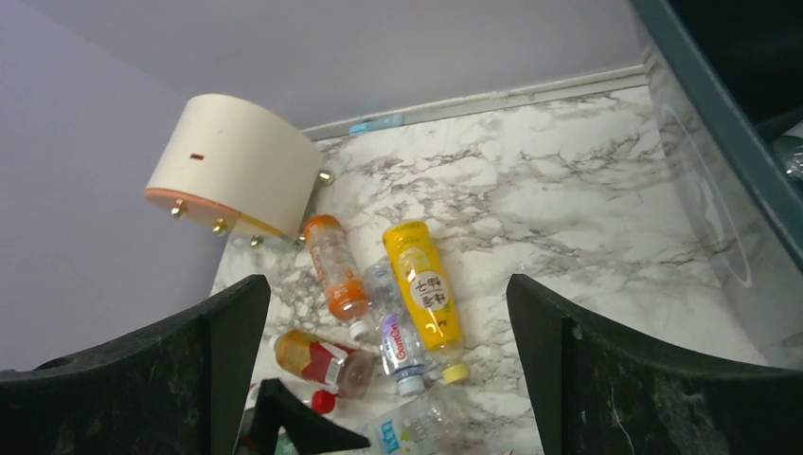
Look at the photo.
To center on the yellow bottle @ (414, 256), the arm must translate right.
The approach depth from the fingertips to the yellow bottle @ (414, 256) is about 238 millimeters.
